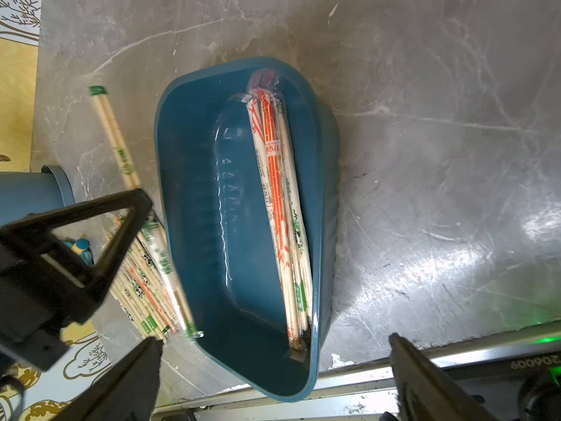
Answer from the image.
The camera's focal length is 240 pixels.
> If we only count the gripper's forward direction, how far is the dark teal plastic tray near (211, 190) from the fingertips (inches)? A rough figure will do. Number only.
7
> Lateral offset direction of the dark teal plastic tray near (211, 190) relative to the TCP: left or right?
left
